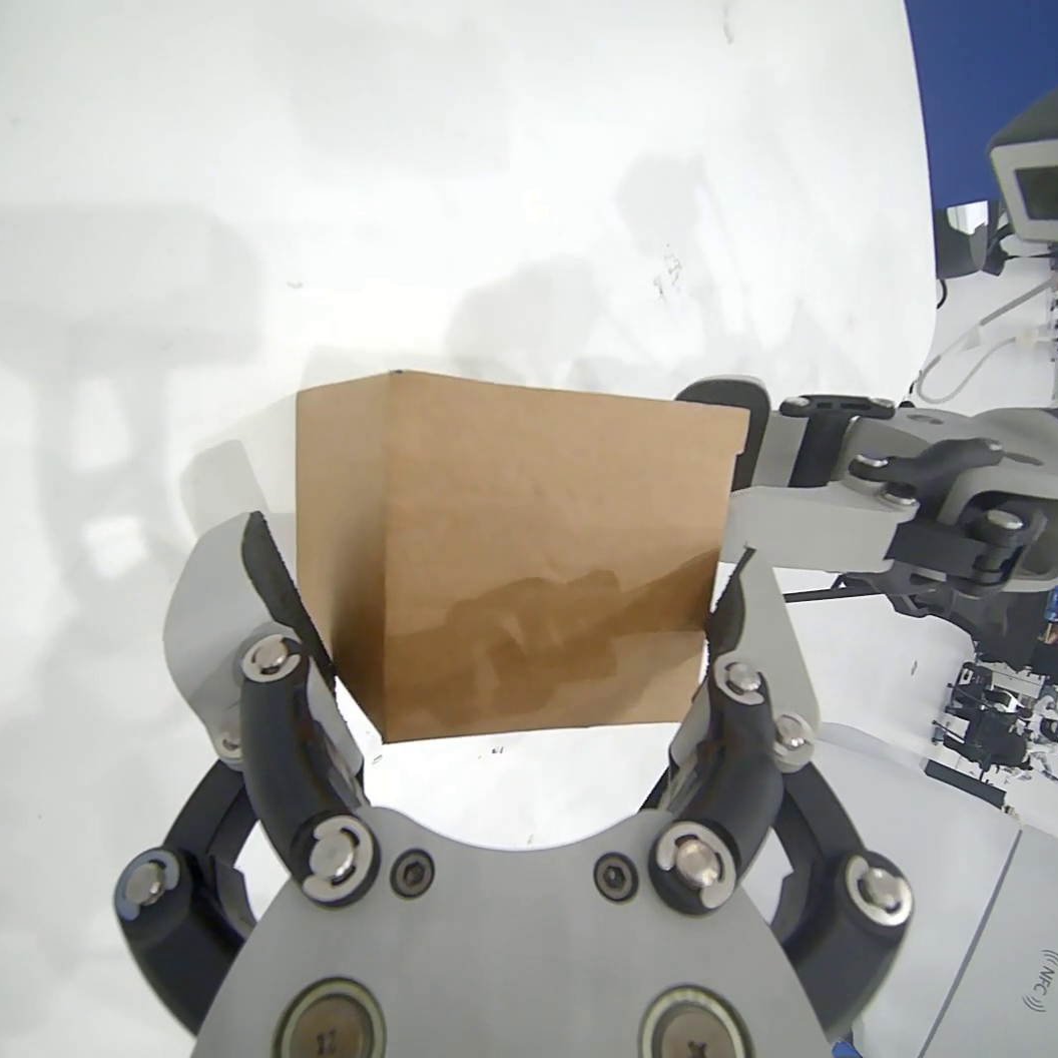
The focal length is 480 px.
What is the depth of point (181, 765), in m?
0.155
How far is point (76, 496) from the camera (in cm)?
12.5
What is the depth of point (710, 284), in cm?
26.4
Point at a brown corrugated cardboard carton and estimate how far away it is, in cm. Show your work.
Location: (510, 556)
Edge pixels: (486, 732), (525, 388)
Size in pixels = sqrt((525 - 486)^2 + (732 - 388)^2) = 346 px
Real size: about 7.6 cm
Distance = focal length * real size / size in pixels = 480 * 7.6 / 346 = 10.5 cm
